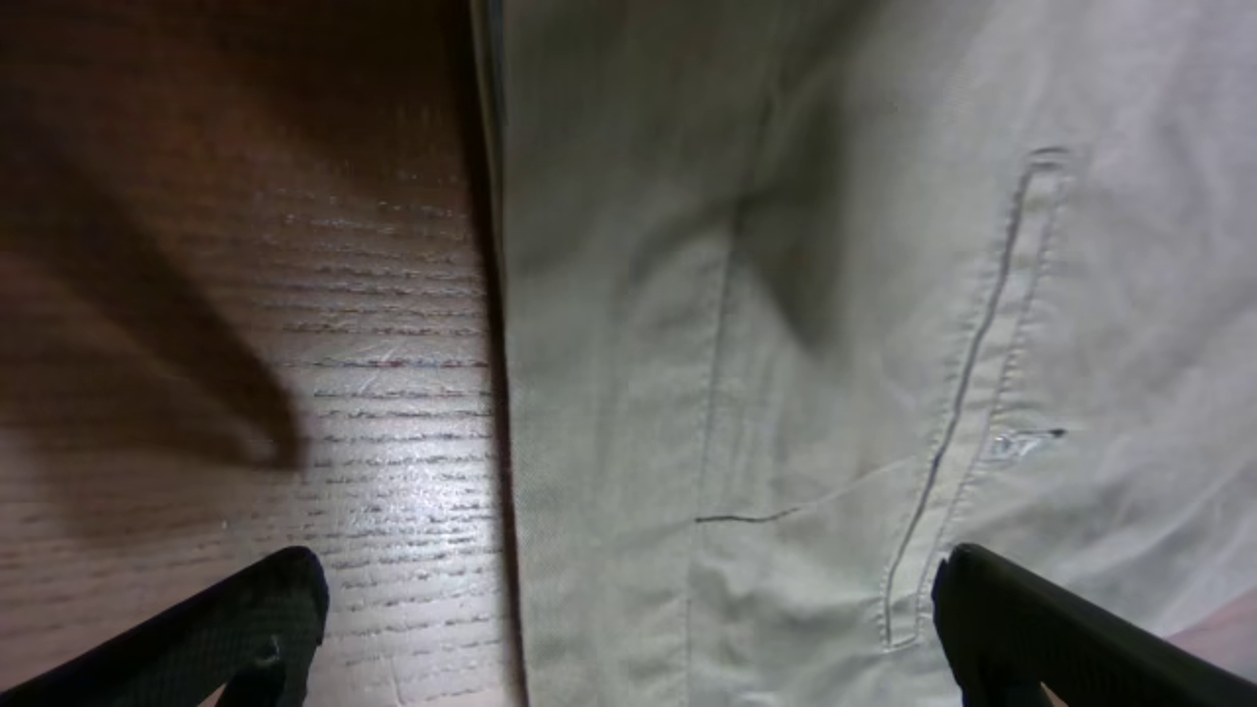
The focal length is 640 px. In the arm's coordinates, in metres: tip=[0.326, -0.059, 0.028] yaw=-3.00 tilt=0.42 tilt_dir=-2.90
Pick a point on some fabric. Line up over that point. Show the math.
Fabric: at (878, 215)
Spot straight below the gripper: (561, 469)
Gap right in the image ≈ 0.065 m
Gap up in the image ≈ 0.044 m
Image right, in the arm's axes = (cos(yaw), sin(yaw)) = (cos(-3.00), sin(-3.00)) = (-0.990, -0.141)
Image up, in the arm's axes = (-sin(yaw), cos(yaw)) = (0.141, -0.990)
Move = gap right * image right + gap up * image up = 0.065 * (-0.990, -0.141) + 0.044 * (0.141, -0.990) = (-0.058, -0.053) m
Goal = tip + move = (0.326, -0.059) + (-0.058, -0.053) = (0.268, -0.112) m
Distance to move = sqrt((-0.058)^2 + (-0.053)^2) = 0.079 m
Lined up before moving (within 0.02 m)? 0.079 >= 0.02, so no
